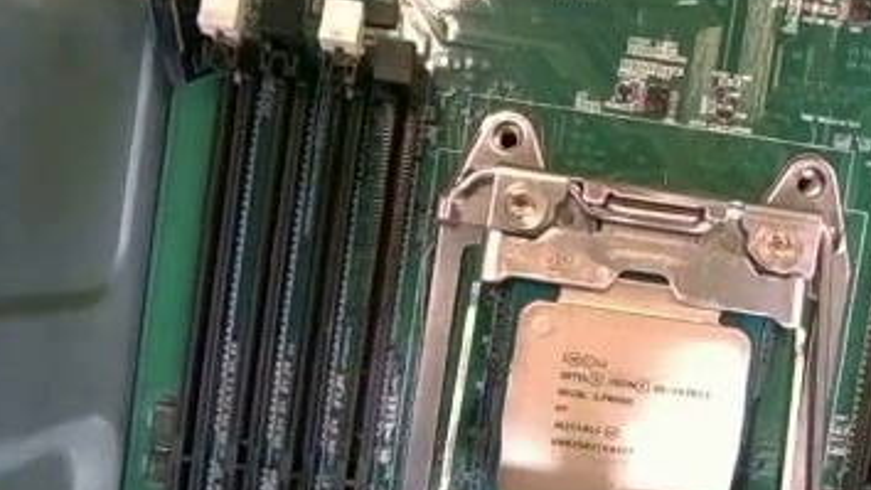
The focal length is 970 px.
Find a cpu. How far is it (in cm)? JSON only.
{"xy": [621, 414], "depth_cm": 17.4}
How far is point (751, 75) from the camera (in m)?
0.178
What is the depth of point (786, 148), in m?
0.179
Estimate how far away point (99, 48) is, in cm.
15.4
